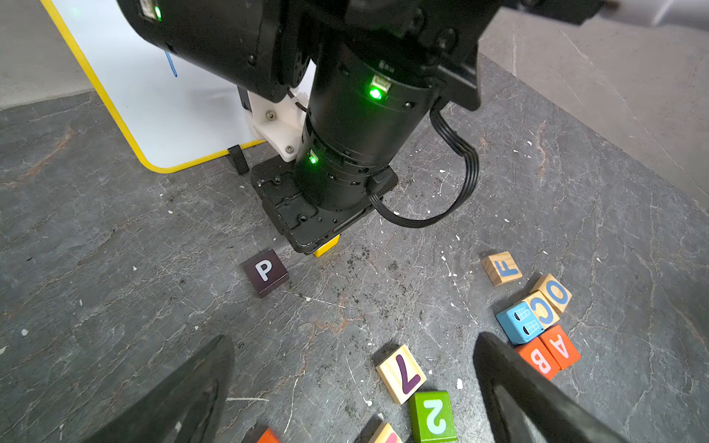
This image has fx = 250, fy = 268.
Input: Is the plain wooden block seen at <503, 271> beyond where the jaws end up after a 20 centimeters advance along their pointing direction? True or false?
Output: False
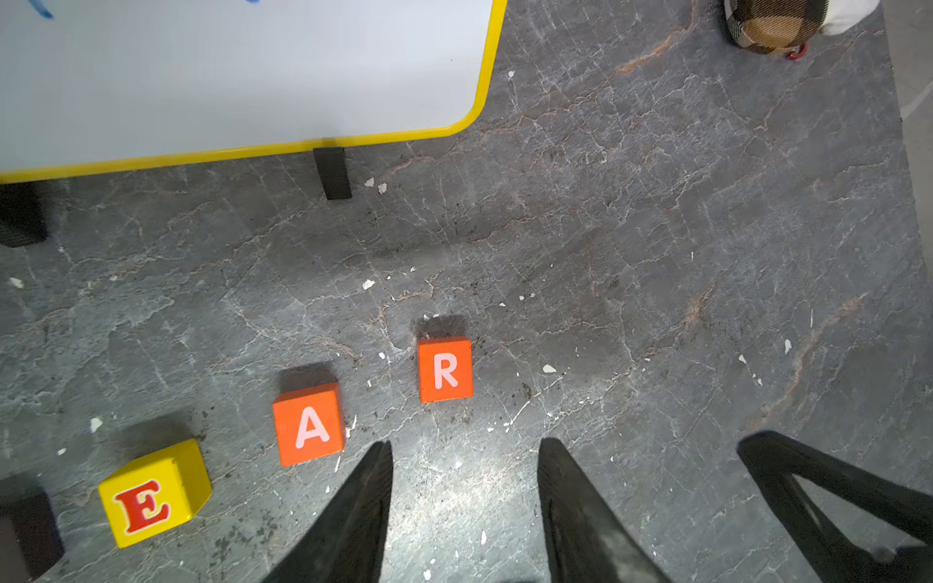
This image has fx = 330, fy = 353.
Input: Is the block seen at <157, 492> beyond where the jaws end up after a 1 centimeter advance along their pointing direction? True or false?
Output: True
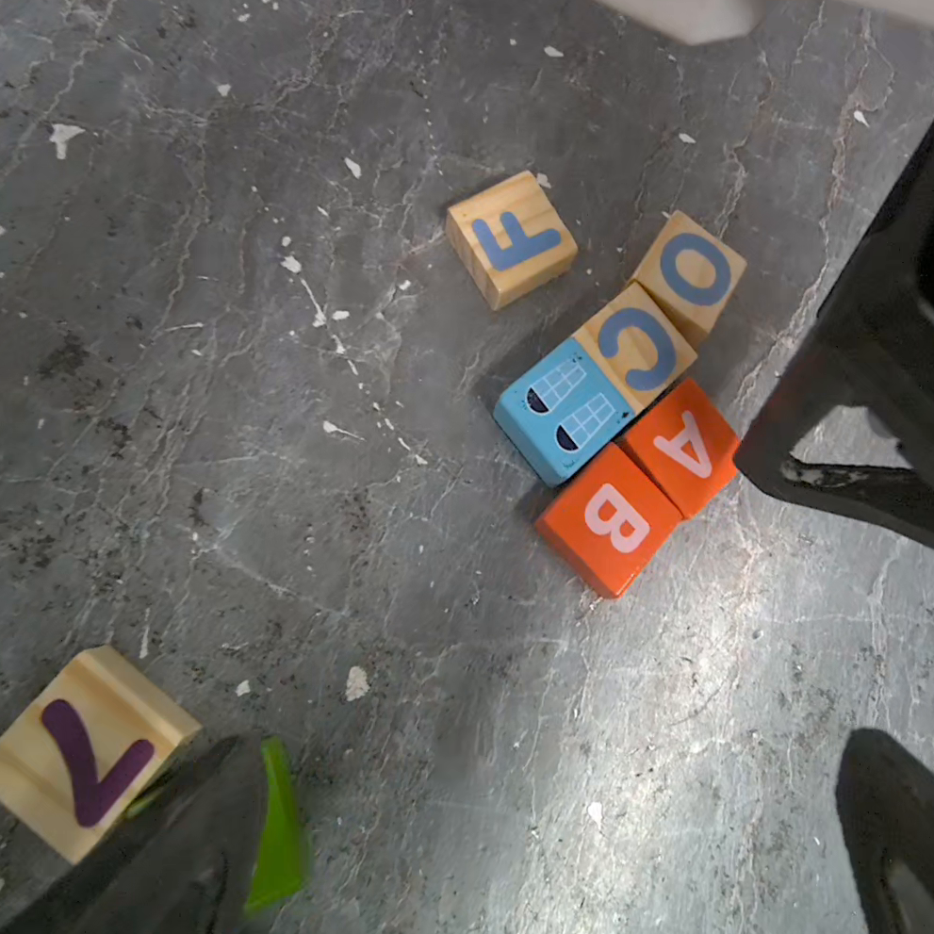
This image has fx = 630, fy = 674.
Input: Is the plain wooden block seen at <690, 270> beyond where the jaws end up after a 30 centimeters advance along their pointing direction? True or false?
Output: False
